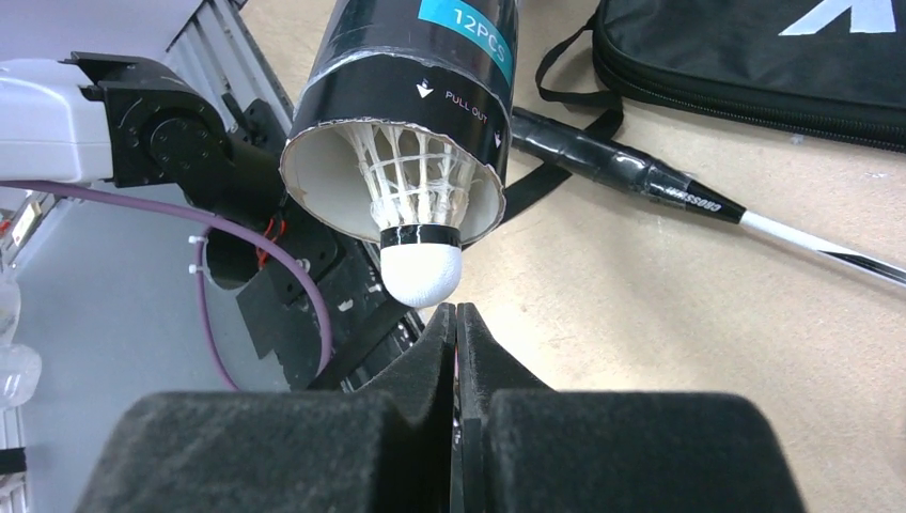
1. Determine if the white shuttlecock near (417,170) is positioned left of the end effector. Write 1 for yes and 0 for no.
1
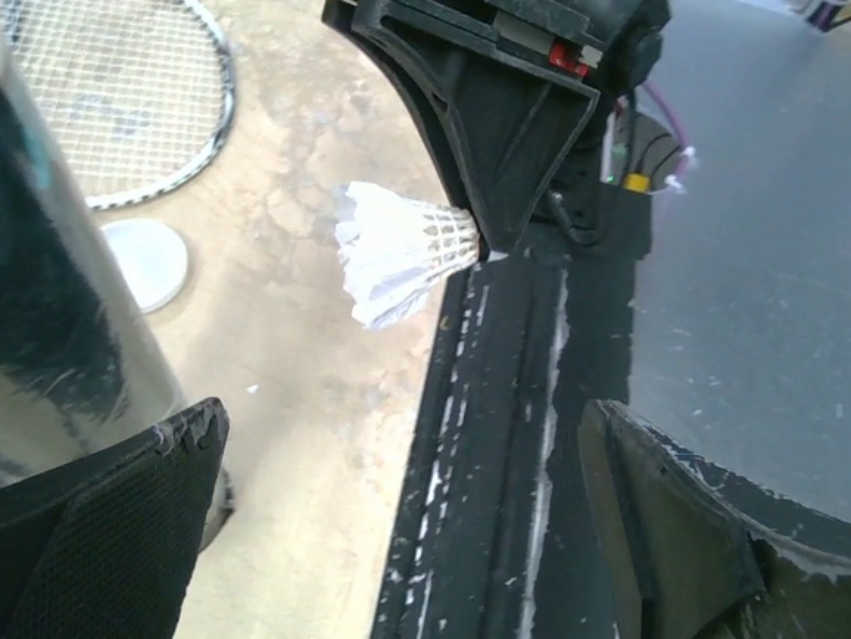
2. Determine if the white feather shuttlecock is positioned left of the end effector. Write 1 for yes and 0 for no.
1
